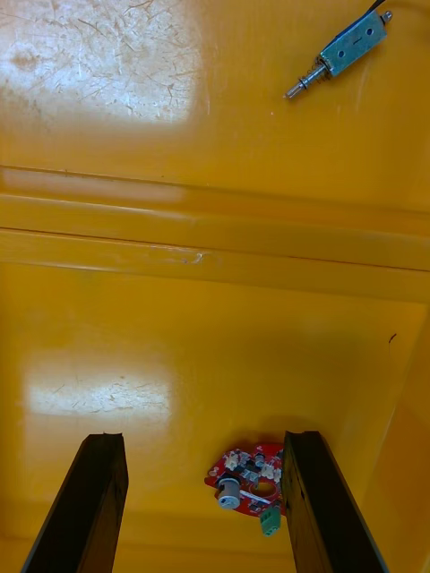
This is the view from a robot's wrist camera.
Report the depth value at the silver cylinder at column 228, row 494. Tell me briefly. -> 257 mm, roughly.
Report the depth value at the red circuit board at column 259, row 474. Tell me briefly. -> 259 mm, roughly.
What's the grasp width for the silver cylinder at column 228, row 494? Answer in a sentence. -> I'd put it at 15 mm.
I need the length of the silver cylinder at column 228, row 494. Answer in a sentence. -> It measures roughly 22 mm.
